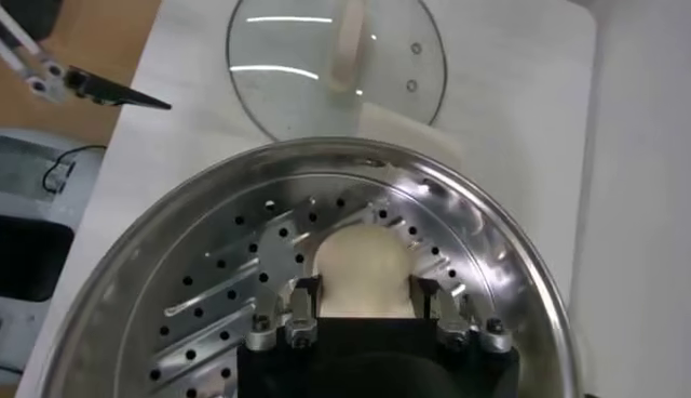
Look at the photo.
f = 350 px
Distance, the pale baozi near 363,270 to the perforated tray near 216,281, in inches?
4.2 inches

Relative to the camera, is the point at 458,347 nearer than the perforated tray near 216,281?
Yes

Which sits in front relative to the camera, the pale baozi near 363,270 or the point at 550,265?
The pale baozi near 363,270

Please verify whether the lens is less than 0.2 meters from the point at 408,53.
No

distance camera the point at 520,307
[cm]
22.7 centimeters

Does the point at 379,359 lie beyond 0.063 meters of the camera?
Yes

